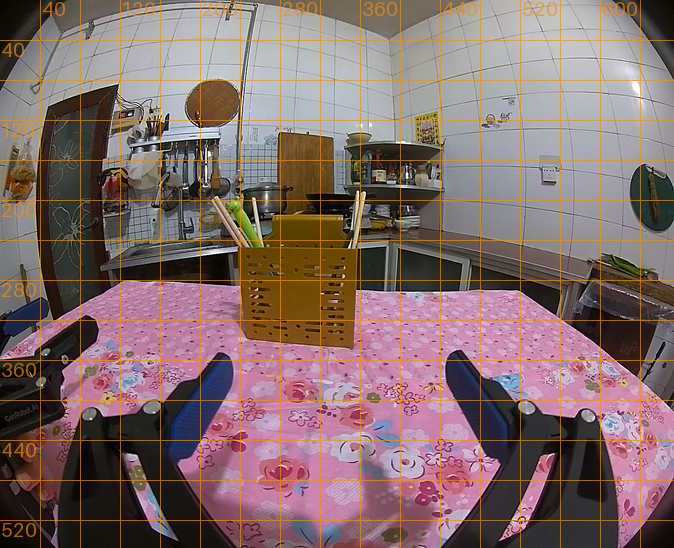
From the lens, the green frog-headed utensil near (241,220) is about 32.1 cm away.
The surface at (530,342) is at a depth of 31.5 cm.
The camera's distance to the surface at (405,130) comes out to 193.1 cm.
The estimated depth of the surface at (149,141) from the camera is 107.5 cm.
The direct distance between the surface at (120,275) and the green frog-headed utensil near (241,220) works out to 100.7 cm.
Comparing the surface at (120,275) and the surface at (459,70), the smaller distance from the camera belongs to the surface at (120,275).
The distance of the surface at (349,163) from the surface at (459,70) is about 120.1 cm.
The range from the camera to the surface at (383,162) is 178.1 cm.
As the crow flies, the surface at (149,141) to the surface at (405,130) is 195.9 cm.
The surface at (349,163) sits 189.7 cm from the camera.
